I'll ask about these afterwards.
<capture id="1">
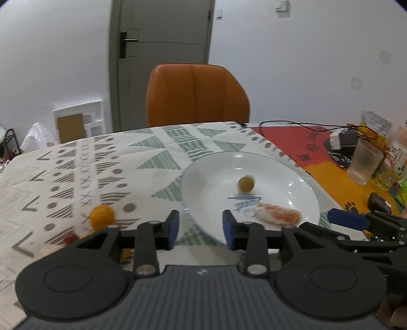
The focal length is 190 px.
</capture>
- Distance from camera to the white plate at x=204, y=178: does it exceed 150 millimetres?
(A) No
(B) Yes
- B
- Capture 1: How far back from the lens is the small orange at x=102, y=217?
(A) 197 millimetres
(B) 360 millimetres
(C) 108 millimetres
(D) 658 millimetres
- A
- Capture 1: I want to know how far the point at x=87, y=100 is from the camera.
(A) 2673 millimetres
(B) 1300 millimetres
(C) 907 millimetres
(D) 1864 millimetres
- B
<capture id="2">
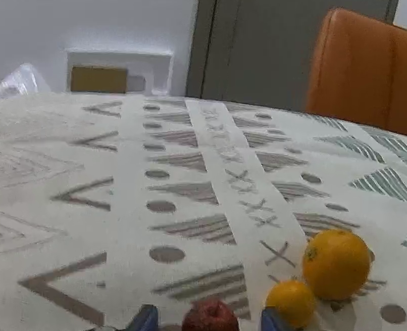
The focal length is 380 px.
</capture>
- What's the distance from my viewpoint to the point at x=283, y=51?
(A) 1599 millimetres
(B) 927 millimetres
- A
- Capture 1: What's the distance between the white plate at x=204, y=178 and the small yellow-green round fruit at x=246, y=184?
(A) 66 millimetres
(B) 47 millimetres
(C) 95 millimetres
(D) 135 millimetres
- A
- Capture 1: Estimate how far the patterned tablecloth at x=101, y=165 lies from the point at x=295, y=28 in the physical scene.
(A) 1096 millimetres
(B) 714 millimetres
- A
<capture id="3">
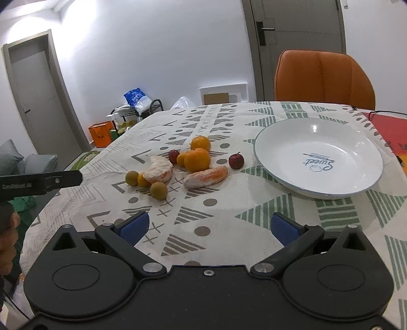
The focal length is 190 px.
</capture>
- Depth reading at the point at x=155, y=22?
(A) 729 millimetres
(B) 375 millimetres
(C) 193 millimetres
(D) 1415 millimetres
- D
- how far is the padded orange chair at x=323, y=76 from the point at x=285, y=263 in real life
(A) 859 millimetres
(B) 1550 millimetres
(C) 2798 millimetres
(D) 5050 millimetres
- A
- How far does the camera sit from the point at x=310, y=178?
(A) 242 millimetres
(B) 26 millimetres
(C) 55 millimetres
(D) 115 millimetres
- A
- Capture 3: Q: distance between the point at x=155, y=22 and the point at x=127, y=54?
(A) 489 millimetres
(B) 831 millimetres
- A
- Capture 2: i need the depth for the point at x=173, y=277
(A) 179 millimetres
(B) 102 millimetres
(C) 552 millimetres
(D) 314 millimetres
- A
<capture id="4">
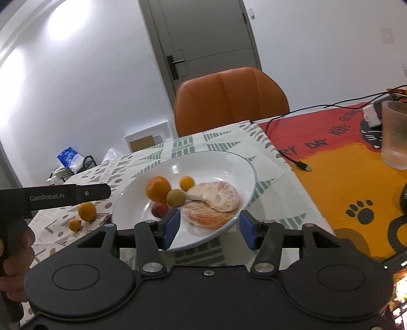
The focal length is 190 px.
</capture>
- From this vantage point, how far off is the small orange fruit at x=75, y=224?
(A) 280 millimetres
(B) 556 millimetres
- A
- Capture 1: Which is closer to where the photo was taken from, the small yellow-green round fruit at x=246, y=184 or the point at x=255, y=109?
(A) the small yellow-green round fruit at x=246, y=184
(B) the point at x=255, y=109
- A
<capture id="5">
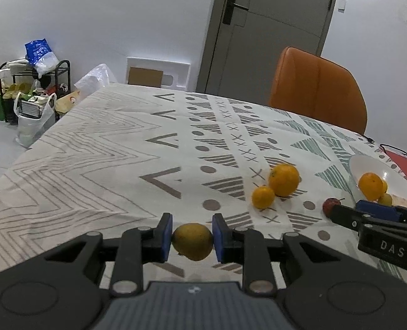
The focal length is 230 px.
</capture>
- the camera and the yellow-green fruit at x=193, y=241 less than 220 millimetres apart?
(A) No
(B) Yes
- B
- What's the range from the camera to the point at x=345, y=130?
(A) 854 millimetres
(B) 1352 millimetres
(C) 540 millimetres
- C
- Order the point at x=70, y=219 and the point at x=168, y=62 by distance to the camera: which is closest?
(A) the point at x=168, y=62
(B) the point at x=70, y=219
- B
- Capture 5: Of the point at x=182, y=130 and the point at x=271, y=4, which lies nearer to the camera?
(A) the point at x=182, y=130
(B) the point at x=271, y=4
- A
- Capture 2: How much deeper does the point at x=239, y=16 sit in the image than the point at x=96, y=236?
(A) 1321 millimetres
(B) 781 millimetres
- A
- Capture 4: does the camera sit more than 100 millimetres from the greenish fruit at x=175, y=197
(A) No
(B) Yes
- B
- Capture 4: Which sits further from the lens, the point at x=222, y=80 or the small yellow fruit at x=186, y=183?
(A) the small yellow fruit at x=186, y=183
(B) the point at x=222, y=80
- B
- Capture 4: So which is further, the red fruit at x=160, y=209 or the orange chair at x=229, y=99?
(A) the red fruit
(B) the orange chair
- B
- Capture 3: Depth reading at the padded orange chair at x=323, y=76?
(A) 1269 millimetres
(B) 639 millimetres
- B
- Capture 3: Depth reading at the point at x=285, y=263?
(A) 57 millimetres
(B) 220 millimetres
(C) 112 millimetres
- A
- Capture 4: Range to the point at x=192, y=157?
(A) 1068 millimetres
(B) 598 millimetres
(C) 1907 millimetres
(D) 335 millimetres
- D
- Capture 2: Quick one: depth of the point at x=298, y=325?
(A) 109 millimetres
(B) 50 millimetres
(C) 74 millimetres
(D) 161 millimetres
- D
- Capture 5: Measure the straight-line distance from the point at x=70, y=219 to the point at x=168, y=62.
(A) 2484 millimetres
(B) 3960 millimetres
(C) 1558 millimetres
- C
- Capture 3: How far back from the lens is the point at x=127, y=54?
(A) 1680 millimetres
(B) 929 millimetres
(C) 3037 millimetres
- A
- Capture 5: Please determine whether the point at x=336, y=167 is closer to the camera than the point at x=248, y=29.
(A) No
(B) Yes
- B
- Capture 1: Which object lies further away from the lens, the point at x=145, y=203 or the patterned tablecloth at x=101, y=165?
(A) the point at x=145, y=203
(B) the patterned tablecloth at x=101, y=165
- B
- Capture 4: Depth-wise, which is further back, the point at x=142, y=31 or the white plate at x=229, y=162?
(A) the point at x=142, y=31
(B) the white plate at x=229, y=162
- A
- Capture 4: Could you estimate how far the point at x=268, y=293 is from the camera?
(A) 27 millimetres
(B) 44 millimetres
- B
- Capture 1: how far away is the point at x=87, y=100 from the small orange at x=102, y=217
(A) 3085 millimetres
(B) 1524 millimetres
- B
